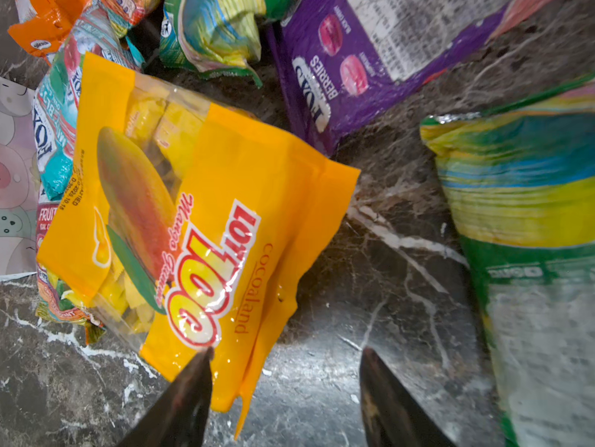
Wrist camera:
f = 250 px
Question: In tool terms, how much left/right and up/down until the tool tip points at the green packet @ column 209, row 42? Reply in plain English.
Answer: You point straight at the green packet @ column 209, row 42 after moving 3.4 cm to the left and 10.5 cm up.

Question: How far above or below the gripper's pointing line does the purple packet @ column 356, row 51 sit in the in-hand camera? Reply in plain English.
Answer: On the wrist cam picture, the purple packet @ column 356, row 51 is away from where the fingers aim, vertically, by 10.1 cm up.

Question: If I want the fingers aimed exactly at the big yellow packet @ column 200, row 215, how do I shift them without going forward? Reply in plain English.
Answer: The sideways and vertical offset from the gripper's axis to the big yellow packet @ column 200, row 215 is 3.6 cm to the left and 4.0 cm up.

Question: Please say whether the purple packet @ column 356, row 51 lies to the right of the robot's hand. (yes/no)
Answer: yes

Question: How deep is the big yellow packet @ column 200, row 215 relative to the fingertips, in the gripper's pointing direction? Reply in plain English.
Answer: To be level with the big yellow packet @ column 200, row 215, the gripper must still advance 3.8 cm.

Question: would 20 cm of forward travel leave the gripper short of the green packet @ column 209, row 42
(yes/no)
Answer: no

